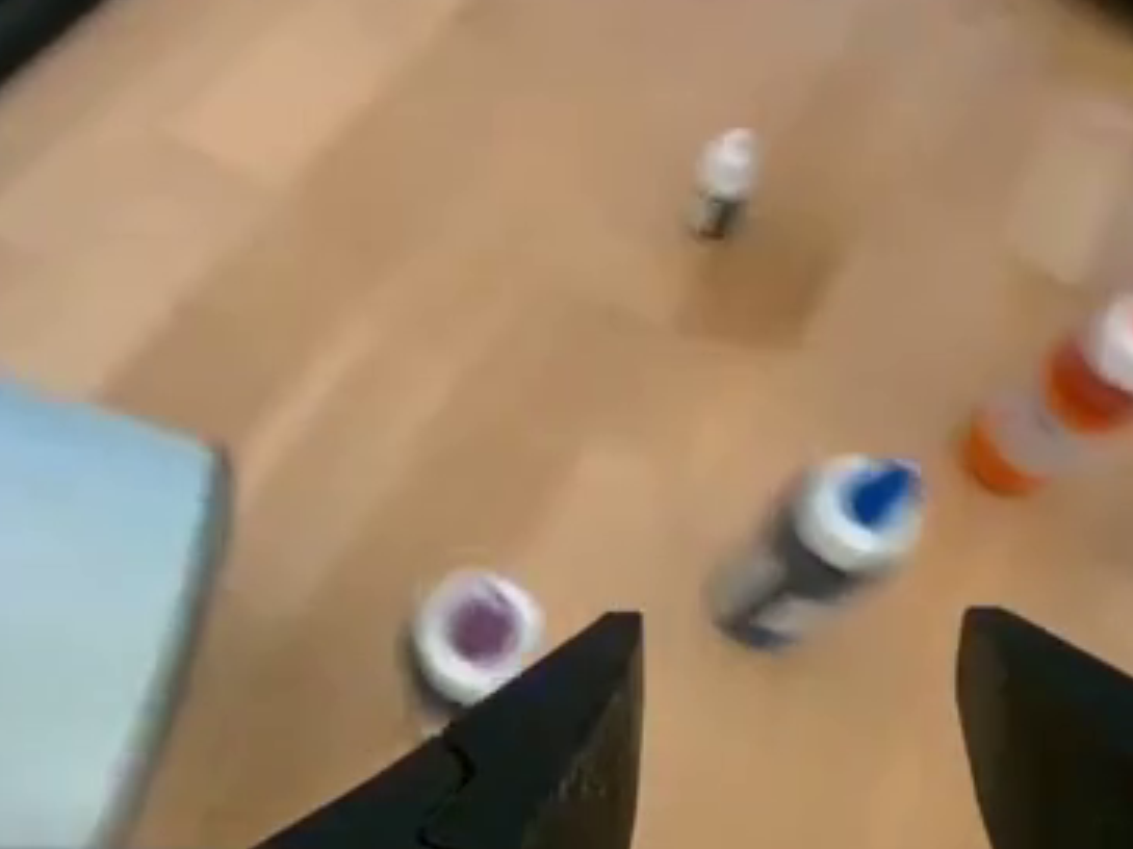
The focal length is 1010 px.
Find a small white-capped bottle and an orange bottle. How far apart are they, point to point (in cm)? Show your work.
Small white-capped bottle: pixel (728, 154), depth ~ 37.8 cm
Orange bottle: pixel (1125, 360), depth ~ 31.0 cm
Offset in the image plane ~ 14.6 cm
Depth offset = 37.8 - 31.0 = 6.8 cm
Distance = sqrt(offset in the image plane**2 + depth offset**2) = sqrt(14.6**2 + 6.8**2) = 16.1 cm
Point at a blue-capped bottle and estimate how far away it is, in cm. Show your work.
Position in the image: (841, 532)
Edges: (777, 507), (858, 588)
Span in pixels = sqrt((858 - 777)**2 + (588 - 507)**2) = 115 px
Real span ~ 3.1 cm
Distance = focal length * real span / span in pixels = 1010 * 3.1 / 115 = 27.2 cm
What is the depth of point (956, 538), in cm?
37.7
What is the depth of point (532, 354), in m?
0.365
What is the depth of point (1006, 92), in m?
0.476
